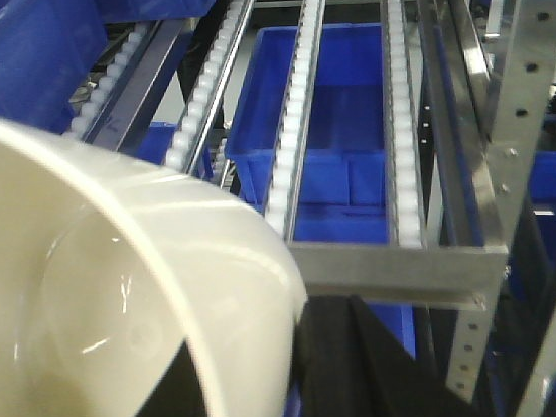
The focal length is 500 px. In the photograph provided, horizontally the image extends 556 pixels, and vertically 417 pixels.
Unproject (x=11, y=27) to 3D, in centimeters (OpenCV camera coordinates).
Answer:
(-33.2, -22.6, 62.2)

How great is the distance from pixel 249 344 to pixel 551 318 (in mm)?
663

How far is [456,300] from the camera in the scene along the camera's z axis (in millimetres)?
510

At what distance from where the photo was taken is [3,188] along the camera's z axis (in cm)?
13.4

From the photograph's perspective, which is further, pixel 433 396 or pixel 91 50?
pixel 91 50

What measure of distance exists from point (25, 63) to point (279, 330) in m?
0.681

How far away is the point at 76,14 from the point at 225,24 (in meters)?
0.239

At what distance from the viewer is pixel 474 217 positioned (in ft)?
1.664

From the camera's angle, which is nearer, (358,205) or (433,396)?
(433,396)

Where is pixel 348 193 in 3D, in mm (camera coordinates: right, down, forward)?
(137, -29, 977)

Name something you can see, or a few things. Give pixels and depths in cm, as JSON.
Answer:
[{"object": "white bin", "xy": [109, 304], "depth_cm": 15.9}]

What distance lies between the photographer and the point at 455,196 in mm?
549

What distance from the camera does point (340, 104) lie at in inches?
49.59

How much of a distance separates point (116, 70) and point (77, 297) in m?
0.726

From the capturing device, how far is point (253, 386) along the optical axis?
0.080 meters

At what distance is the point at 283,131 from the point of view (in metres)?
0.648

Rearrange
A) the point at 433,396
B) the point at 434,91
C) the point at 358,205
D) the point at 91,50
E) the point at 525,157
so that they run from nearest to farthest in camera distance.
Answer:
1. the point at 433,396
2. the point at 525,157
3. the point at 434,91
4. the point at 91,50
5. the point at 358,205

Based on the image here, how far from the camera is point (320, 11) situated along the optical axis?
869 mm
